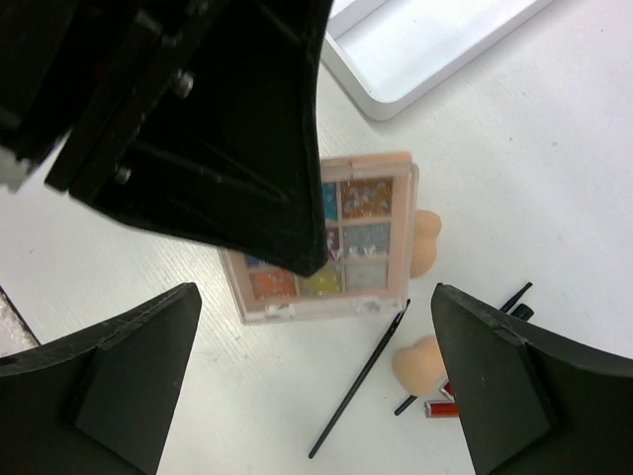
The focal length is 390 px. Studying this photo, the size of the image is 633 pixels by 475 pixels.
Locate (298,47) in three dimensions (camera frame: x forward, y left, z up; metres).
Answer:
(0.084, 0.003, 0.041)

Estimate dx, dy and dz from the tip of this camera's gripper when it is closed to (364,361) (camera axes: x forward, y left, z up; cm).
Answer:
(18.7, -4.4, -8.8)

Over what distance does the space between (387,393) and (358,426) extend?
0.037 meters

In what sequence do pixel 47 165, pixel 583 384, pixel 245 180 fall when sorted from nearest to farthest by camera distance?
1. pixel 583 384
2. pixel 245 180
3. pixel 47 165

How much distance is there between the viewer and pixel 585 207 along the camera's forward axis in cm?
33.8

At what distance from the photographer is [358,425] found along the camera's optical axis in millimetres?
332

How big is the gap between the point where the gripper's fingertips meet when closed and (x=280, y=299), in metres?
0.018

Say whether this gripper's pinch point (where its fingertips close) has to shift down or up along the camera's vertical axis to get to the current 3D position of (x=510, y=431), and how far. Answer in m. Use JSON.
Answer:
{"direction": "down", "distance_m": 0.024}

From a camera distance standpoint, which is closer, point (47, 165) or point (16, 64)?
point (16, 64)

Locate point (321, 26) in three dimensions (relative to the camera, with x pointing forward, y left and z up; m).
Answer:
(0.080, -0.002, 0.043)

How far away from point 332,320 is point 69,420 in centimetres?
27.8

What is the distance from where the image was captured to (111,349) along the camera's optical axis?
8.6cm

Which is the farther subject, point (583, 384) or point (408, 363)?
point (408, 363)

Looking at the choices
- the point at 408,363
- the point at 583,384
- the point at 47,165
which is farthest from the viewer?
the point at 47,165

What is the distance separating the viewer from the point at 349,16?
33.9 centimetres

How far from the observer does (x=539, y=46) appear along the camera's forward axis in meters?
0.350

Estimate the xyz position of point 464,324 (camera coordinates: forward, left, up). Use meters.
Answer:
(0.115, -0.045, -0.026)

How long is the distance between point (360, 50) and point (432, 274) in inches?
8.34

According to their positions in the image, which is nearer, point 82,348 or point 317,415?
point 82,348

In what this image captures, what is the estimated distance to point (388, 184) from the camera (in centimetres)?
13.2

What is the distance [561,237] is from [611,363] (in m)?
0.312

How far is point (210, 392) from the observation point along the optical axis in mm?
340

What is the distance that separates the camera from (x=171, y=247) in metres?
0.350

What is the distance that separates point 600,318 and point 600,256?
0.053 metres

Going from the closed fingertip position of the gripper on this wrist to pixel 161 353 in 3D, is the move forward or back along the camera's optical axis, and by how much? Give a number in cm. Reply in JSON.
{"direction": "back", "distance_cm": 3.5}

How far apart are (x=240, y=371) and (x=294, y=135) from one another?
285 millimetres

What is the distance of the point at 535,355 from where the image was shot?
7.9 centimetres
